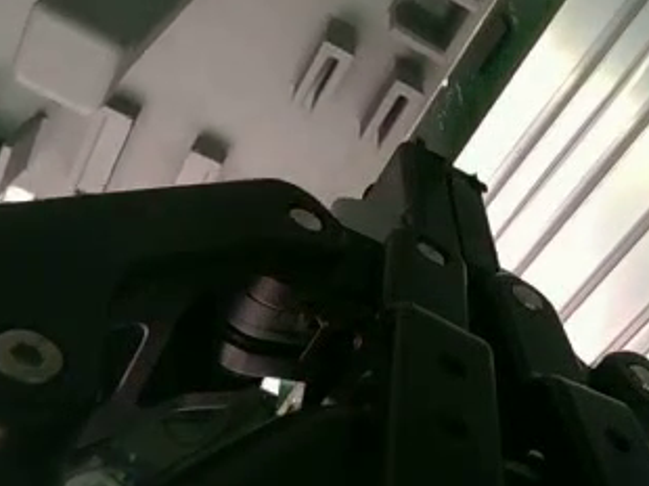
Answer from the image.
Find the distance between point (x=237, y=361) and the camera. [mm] About 113 mm.
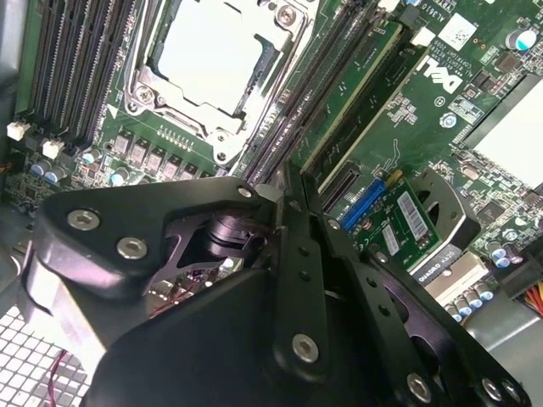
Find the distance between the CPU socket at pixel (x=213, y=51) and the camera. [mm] About 161 mm.
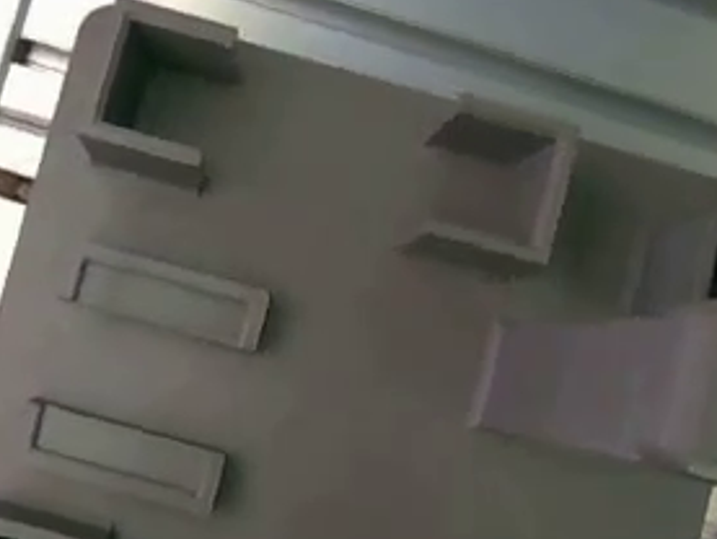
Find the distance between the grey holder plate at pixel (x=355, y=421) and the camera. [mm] About 301 mm.
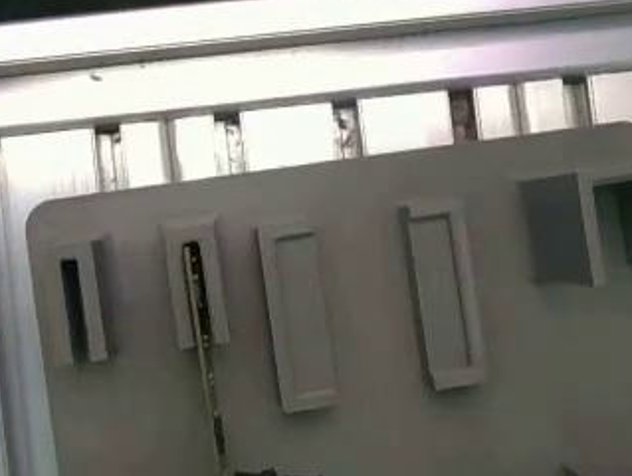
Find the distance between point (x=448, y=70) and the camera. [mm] About 270 mm.
